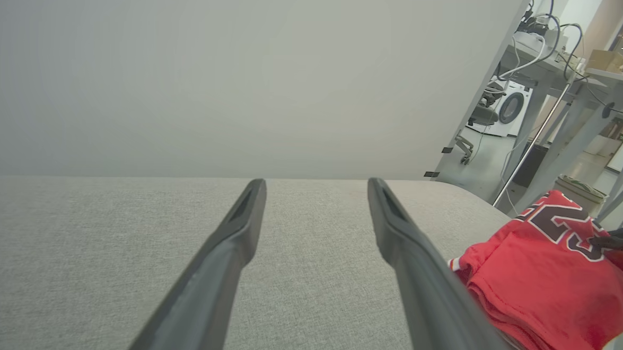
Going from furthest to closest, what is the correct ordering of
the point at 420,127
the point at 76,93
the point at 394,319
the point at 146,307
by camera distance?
the point at 420,127 → the point at 76,93 → the point at 394,319 → the point at 146,307

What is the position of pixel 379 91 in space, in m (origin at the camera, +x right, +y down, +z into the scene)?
(0.170, -0.209, 0.645)

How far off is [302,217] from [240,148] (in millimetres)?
330

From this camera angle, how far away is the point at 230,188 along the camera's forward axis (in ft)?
1.255

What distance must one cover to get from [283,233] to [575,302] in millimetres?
324

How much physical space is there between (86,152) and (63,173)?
0.076 metres

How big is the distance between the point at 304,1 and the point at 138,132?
431mm

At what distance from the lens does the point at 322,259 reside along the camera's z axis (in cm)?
29.1

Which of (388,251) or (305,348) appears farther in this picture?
(305,348)

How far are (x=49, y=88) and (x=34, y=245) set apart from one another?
39.4 centimetres

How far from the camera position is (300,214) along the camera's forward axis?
35.8cm

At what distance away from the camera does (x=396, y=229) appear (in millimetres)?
80

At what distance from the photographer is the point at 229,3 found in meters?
0.457

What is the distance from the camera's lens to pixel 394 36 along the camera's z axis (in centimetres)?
58.0

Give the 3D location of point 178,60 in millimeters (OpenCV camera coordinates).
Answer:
(-254, -220, 481)

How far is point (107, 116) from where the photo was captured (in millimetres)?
496

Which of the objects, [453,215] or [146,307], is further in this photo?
[453,215]

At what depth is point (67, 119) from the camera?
0.477 m

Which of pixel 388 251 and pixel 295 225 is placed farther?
pixel 295 225

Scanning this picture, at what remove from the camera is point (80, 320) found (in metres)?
0.179

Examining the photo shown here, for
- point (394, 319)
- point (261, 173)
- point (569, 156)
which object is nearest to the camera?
point (394, 319)

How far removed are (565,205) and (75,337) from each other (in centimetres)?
52.2

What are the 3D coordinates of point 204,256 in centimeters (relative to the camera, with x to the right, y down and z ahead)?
(-2.9, 2.2, 6.9)
